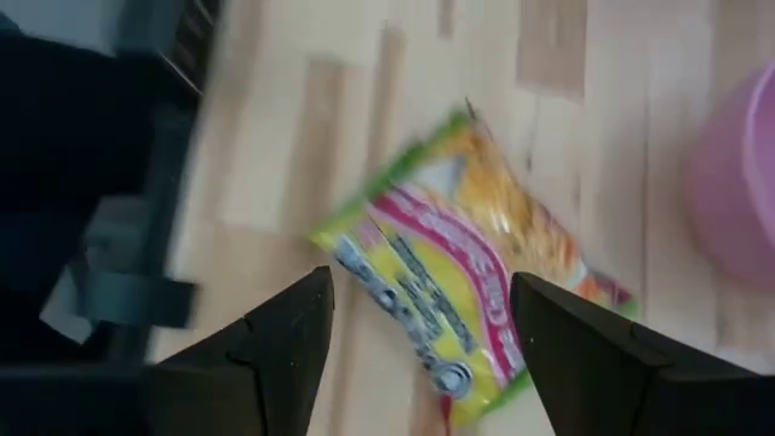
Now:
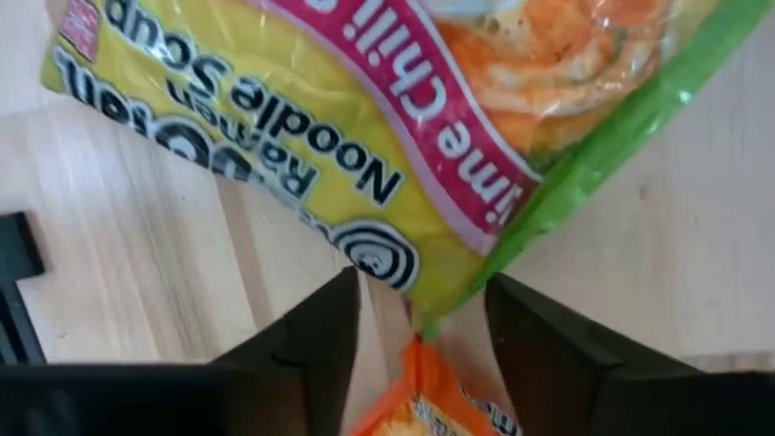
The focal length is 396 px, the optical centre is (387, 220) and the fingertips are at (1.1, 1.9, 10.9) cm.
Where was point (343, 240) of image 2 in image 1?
[442, 367]
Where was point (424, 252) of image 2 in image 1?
[478, 382]
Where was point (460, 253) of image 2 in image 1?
[493, 388]
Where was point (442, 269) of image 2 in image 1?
[482, 394]
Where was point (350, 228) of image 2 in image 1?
[450, 362]
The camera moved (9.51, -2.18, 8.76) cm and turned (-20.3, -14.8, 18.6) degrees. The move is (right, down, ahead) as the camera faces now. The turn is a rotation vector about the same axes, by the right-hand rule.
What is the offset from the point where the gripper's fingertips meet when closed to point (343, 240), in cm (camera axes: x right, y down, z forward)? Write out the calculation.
In image 1: (442, 367)
Lens distortion: small
Corrected for the turn = (442, 367) rotated by (20.3, 14.8, -18.6) degrees = (569, 185)
Disparity in x = 569 − 343 = 226 px
Pixels from centre = 569 − 387 = 182 px
Depth = (focal length × move right − pixels from centre × move ahead) / disparity = (396 × 9.51 − 182 × 8.76) / 226 = (3765.96 − 1594.32) / 226 = 2171.64 / 226 = 9.6 cm
Right of the camera = (x − centre x) × depth / focal length = (343 − 387) × 9.6 / 396 = -1.1 cm
Down from the camera = (y − centre y) × depth / focal length = (240 − 220) × 9.6 / 396 = 0.5 cm
Offset = (right, down, depth) − fingertips = (-1.1, 0.5, 9.6) − (1.1, 1.9, 10.9) = (-2.2, -1.4, -1.3) cm
Between the fingers? maybe
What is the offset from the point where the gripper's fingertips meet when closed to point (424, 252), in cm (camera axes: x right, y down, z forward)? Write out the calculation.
In image 1: (478, 382)
Lens distortion: small
Corrected for the turn = (478, 382) rotated by (20.3, 14.8, -18.6) degrees = (612, 189)
Disparity in x = 612 − 424 = 188 px
Pixels from centre = 612 − 387 = 225 px
Depth = (focal length × move right − pixels from centre × move ahead) / disparity = (396 × 9.51 − 225 × 8.76) / 188 = (3765.96 − 1971) / 188 = 1794.96 / 188 = 9.5 cm
Right of the camera = (x − centre x) × depth / focal length = (424 − 387) × 9.5 / 396 = 0.9 cm
Down from the camera = (y − centre y) × depth / focal length = (252 − 220) × 9.5 / 396 = 0.8 cm
Offset = (right, down, depth) − fingertips = (0.9, 0.8, 9.5) − (1.1, 1.9, 10.9) = (-0.2, -1.1, -1.4) cm
Between the fingers? maybe
